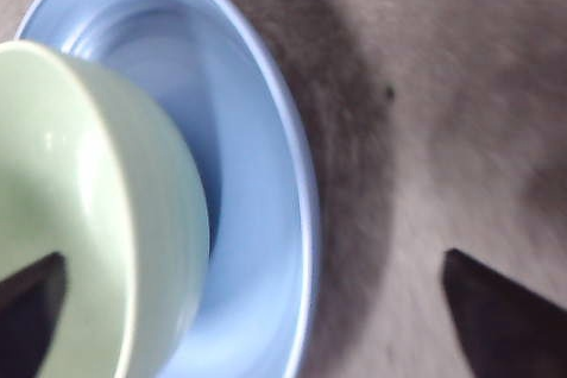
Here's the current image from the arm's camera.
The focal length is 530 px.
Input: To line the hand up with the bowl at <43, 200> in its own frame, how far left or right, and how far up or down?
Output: It's 10.0 cm left and 4.7 cm down.
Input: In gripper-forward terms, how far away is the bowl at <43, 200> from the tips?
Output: That'd be 12.2 cm.
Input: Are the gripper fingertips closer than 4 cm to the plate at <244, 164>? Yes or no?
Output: No.
